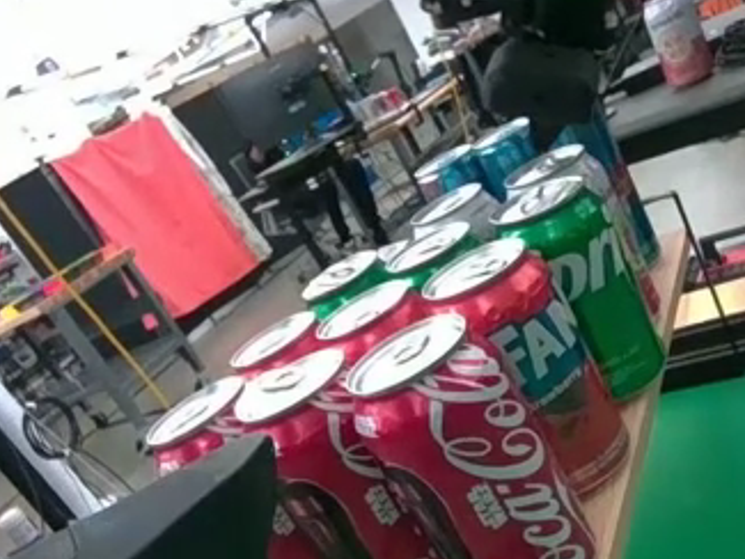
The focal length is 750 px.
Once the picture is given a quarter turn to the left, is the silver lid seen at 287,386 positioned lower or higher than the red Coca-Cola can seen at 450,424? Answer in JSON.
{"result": "lower"}
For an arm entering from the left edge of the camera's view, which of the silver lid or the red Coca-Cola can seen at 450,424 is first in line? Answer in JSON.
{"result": "the silver lid"}
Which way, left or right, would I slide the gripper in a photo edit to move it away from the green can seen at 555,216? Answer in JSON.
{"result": "left"}
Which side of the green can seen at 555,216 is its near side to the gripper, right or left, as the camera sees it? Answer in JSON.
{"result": "left"}
